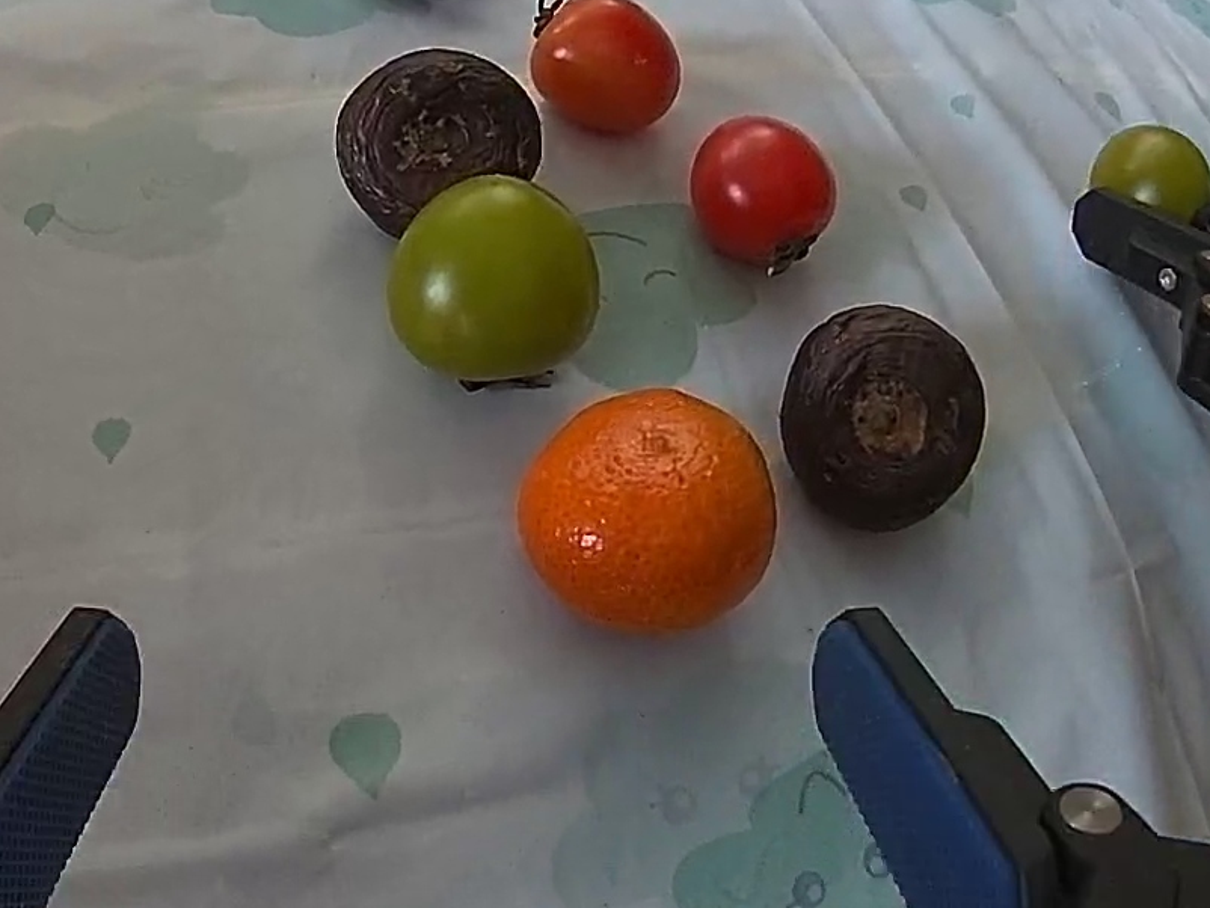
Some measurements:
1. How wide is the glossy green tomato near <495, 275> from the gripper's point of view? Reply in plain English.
The glossy green tomato near <495, 275> is roughly 3.6cm across.
